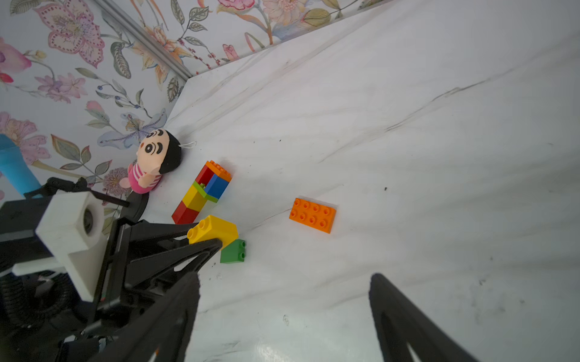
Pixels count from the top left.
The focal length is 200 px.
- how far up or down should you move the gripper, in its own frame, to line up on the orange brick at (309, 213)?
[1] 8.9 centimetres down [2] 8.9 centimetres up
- [1]
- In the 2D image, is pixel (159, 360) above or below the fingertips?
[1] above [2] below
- [2]
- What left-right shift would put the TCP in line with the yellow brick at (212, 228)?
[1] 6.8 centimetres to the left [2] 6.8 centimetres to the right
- [1]
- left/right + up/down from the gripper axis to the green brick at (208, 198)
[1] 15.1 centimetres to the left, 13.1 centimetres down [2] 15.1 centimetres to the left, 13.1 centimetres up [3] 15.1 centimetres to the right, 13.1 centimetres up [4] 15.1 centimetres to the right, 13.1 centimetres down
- [1]
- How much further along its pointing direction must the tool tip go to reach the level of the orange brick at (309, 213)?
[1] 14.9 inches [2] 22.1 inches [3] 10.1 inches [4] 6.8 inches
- [4]
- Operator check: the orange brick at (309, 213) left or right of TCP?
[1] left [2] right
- [2]
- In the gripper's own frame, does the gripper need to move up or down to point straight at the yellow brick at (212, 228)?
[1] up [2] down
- [2]
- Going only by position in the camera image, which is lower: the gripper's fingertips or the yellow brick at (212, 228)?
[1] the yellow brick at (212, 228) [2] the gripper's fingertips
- [2]
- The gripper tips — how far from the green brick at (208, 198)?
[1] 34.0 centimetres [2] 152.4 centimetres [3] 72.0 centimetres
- [1]
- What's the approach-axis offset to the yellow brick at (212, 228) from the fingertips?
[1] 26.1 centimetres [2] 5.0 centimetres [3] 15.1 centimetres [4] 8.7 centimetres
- [4]
